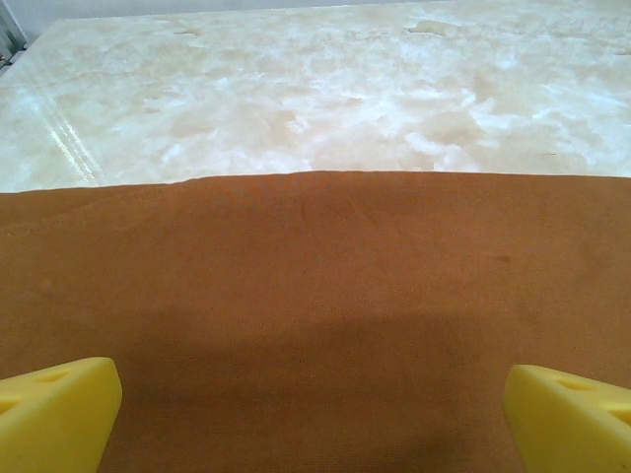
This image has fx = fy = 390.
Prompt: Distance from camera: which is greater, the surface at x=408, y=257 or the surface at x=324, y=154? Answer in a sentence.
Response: Of the surface at x=408, y=257 and the surface at x=324, y=154, the more remote from the camera is the surface at x=324, y=154.

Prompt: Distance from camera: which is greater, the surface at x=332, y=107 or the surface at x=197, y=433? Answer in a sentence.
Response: Of the surface at x=332, y=107 and the surface at x=197, y=433, the more remote from the camera is the surface at x=332, y=107.

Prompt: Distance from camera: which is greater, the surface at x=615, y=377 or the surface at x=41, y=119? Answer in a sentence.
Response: Of the surface at x=615, y=377 and the surface at x=41, y=119, the more remote from the camera is the surface at x=41, y=119.

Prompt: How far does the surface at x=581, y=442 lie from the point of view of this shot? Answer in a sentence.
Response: From the viewpoint of this photo, the surface at x=581, y=442 is 6.9 cm away.

